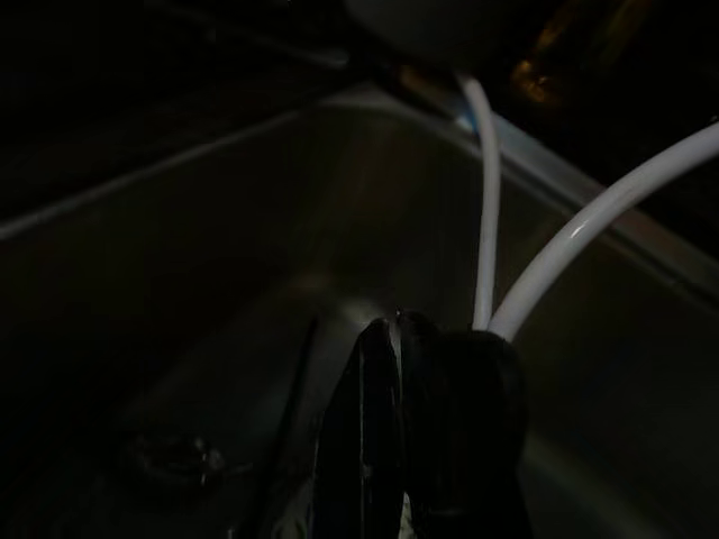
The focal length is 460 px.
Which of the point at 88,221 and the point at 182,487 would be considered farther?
the point at 182,487

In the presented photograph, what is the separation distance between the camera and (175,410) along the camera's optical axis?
30.3cm

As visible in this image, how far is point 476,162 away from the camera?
0.985 ft

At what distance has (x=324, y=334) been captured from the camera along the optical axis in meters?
0.375

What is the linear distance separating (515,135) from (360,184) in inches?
4.34

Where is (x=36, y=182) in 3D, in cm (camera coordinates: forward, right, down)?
(15.7, -11.3, -2.7)

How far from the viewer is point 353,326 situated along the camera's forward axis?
377 millimetres

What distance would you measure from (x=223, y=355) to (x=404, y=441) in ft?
0.941

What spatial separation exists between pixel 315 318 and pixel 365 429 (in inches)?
12.13

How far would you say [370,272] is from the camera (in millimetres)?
359

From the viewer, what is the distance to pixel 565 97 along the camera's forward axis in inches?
12.19

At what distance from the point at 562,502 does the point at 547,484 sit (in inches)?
0.66

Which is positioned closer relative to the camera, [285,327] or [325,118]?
[325,118]

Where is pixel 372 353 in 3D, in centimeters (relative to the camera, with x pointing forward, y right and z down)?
(8.4, 0.2, 1.7)

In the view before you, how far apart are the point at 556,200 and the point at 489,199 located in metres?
0.089

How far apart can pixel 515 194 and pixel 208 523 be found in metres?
0.291

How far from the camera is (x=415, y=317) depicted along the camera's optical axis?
0.297 ft

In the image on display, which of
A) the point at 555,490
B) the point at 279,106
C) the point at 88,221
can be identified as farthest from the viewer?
the point at 555,490

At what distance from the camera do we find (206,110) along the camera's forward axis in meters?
0.215

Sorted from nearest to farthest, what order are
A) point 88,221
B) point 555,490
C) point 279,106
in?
point 88,221, point 279,106, point 555,490

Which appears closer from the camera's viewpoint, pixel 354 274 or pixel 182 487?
pixel 182 487

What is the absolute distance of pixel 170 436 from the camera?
0.296m

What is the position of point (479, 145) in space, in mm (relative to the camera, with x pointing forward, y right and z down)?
(299, 79, -77)
